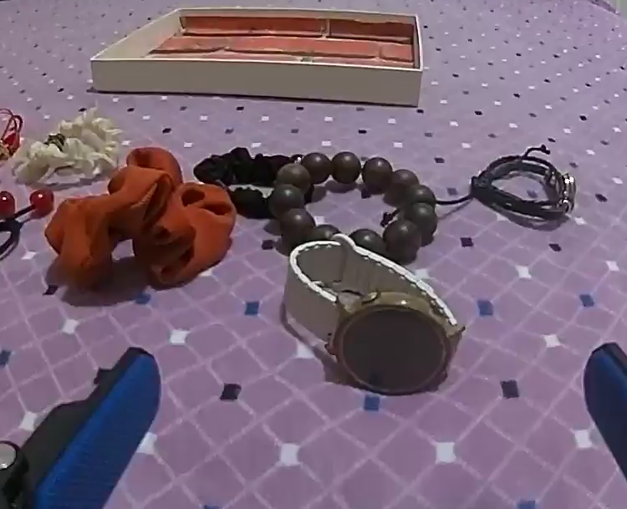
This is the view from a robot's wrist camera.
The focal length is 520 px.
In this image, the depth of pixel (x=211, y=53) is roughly 22.5 inches.
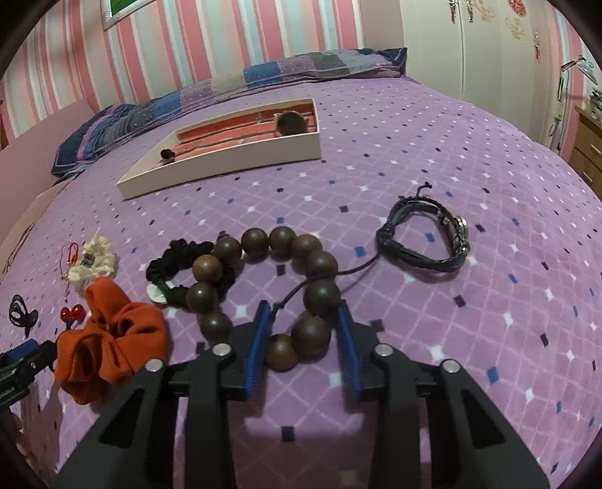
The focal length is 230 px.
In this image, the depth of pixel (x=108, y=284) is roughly 4.3 inches.
